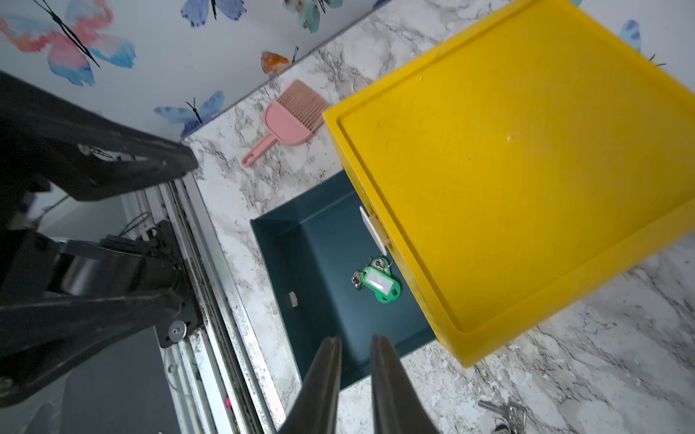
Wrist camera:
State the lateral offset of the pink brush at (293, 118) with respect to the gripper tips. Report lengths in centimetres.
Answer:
Left 11.2 cm.
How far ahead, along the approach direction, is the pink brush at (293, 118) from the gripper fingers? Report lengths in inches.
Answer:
17.1 in.
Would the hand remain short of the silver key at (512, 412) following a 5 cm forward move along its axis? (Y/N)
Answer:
Y.
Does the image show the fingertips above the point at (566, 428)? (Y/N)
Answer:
Y.
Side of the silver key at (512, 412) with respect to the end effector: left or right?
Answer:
Right.
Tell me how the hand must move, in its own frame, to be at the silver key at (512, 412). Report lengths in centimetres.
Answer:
Right 19.7 cm, down 24.3 cm, forward 10.3 cm.
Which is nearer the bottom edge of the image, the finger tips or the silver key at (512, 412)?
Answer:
The silver key at (512, 412).
